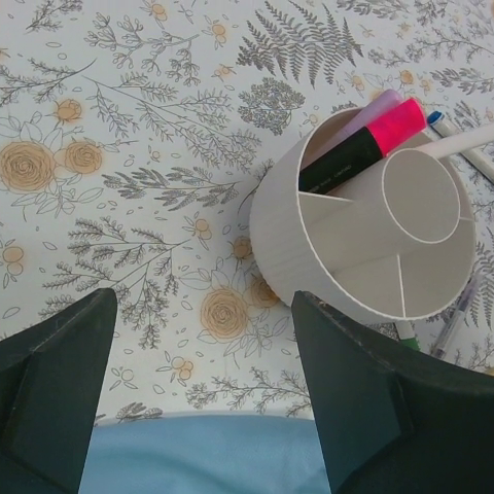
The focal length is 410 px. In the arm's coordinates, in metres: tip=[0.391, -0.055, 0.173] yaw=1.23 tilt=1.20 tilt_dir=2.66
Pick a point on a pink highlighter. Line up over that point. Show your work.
Pink highlighter: at (390, 98)
Spot straight below the gripper: (132, 334)
Error right in the image ≈ 0.134 m
Error up in the image ≈ 0.142 m
Image right, in the arm's axes = (cos(yaw), sin(yaw)) = (cos(1.23), sin(1.23)) = (0.334, 0.942)
Image up, in the arm's axes = (-sin(yaw), cos(yaw)) = (-0.942, 0.334)
Move = error right * image right + error up * image up = 0.134 * (0.334, 0.942) + 0.142 * (-0.942, 0.334) = (-0.089, 0.174) m
Target = tip + move = (0.391, -0.055) + (-0.089, 0.174) = (0.302, 0.119) m
Length of the move = sqrt((-0.089)^2 + 0.174^2) = 0.195 m
Already lined up (within 0.02 m)? 0.195 >= 0.02, so no
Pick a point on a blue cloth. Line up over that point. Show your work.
Blue cloth: at (216, 453)
Spot straight below the gripper: (132, 334)
Error right in the image ≈ 0.055 m
Error up in the image ≈ -0.076 m
Image right, in the arm's axes = (cos(yaw), sin(yaw)) = (cos(1.23), sin(1.23)) = (0.334, 0.942)
Image up, in the arm's axes = (-sin(yaw), cos(yaw)) = (-0.942, 0.334)
Move = error right * image right + error up * image up = 0.055 * (0.334, 0.942) + (-0.076) * (-0.942, 0.334) = (0.090, 0.026) m
Target = tip + move = (0.391, -0.055) + (0.090, 0.026) = (0.481, -0.029) m
Length of the move = sqrt(0.090^2 + 0.026^2) = 0.094 m
Already lined up (within 0.02 m)? 0.094 >= 0.02, so no
